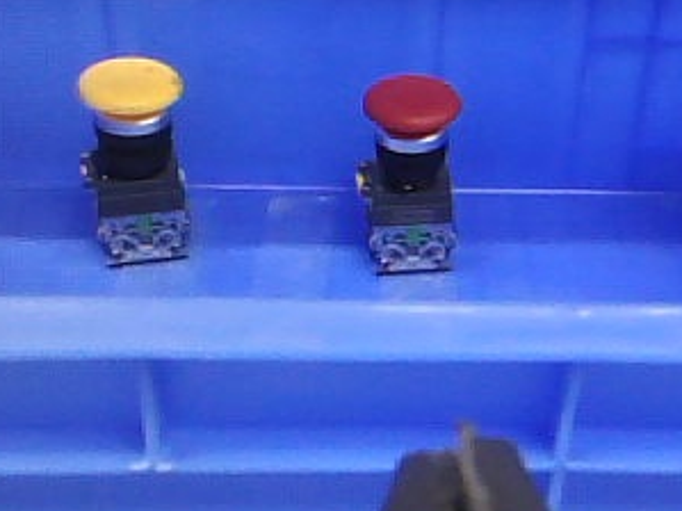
The width across the yellow button at (128, 87) works out to 0.036 metres.
The actual distance between the yellow button at (128, 87) and the red button at (411, 106) is close to 0.103 metres.
The breadth of the red button at (411, 106) is about 0.036 metres.
The yellow button at (128, 87) has a depth from the camera of 0.410 metres.
The red button at (411, 106) is at a depth of 0.413 metres.
